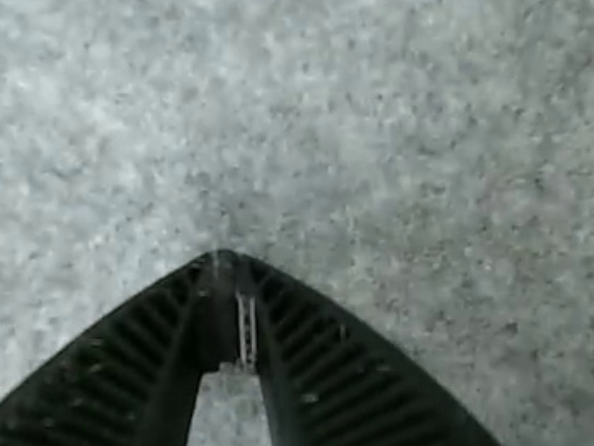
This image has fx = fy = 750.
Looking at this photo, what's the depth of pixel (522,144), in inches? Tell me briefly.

That's 5.5 inches.

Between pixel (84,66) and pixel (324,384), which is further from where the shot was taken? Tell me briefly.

The more distant is pixel (84,66).

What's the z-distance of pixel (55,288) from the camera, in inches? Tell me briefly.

Looks like 5.5 inches.

